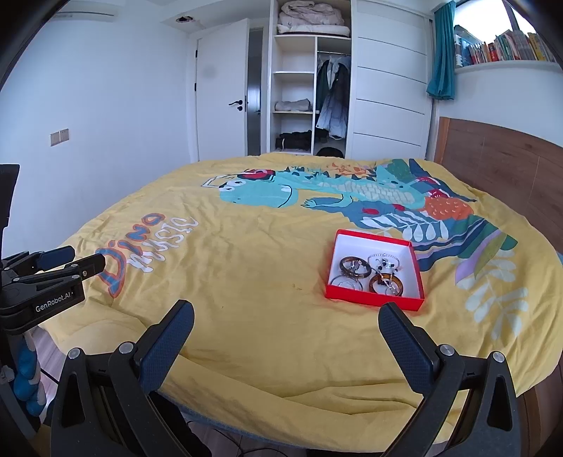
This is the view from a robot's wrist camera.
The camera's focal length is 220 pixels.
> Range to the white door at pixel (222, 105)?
74 inches from the camera.
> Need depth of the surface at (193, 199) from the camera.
It's roughly 31 inches from the lens.
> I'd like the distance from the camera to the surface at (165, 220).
Estimated at 25 inches.
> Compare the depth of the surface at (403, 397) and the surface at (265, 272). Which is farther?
The surface at (265, 272) is more distant.
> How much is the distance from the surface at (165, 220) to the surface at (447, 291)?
Looks like 32 inches.
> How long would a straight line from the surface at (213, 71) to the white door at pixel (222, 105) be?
approx 19 inches
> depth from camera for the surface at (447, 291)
15 inches or so.
